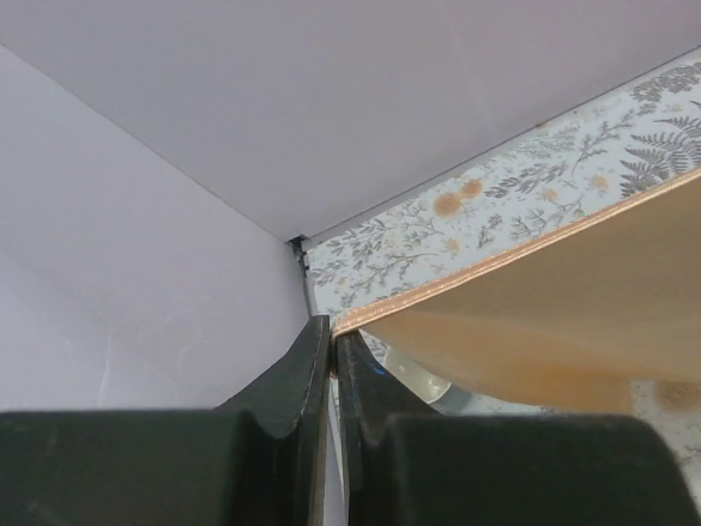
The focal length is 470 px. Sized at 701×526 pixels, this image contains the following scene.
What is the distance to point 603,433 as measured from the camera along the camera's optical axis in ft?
0.11

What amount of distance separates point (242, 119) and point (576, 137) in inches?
17.12

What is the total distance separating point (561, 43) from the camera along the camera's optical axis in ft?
1.89

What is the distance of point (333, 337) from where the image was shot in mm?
124

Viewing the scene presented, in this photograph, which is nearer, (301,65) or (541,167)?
(301,65)

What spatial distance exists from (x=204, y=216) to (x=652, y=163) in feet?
1.83

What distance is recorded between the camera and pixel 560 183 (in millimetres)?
613

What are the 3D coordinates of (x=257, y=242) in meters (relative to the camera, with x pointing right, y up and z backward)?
(-0.144, 0.031, -0.720)

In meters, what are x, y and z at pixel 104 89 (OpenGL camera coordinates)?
(-0.264, 0.187, -0.498)

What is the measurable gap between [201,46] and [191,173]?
0.18 m

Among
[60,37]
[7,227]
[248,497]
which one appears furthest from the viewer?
[60,37]

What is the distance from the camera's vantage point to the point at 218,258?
0.61 meters

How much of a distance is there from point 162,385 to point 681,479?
0.46 m

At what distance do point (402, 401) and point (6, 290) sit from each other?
372mm

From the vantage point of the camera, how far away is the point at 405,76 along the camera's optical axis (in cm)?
57.2

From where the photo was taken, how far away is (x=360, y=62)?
545mm

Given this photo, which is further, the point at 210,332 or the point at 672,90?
the point at 672,90

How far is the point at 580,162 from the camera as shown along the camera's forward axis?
24.07 inches

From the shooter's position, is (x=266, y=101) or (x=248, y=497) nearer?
(x=248, y=497)

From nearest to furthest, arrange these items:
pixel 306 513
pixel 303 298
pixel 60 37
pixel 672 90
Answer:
pixel 306 513, pixel 60 37, pixel 672 90, pixel 303 298

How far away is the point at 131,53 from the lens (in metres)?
0.47

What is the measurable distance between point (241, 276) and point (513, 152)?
41.5cm

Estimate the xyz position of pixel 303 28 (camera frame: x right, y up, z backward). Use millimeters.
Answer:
(-49, 247, -496)
